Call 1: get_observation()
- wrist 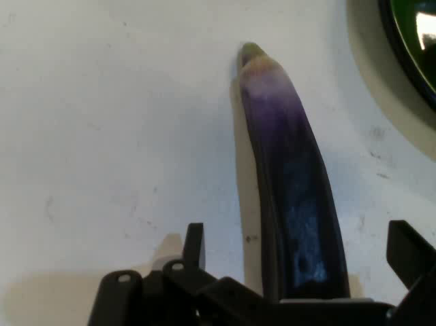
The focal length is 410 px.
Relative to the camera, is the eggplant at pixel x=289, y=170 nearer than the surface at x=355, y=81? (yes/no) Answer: yes
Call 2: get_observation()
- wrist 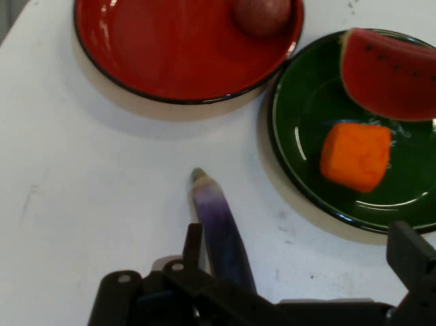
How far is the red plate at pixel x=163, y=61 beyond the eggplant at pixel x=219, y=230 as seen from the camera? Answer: about 101 millimetres
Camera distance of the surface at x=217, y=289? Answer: about 110 millimetres
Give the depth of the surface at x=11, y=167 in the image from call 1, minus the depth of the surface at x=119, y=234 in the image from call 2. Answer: -150 millimetres
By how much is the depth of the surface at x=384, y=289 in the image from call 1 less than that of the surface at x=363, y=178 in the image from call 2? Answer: 127 millimetres
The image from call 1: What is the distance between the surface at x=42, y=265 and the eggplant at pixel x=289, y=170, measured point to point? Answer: about 139 millimetres
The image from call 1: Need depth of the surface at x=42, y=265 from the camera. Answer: about 219 millimetres
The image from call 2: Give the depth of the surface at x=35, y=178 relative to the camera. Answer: about 398 millimetres
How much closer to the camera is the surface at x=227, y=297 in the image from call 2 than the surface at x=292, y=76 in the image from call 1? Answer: 151 millimetres
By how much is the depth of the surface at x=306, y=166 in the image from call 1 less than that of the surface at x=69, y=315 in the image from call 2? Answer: 142 millimetres
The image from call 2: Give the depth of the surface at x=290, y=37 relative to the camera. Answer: about 434 millimetres
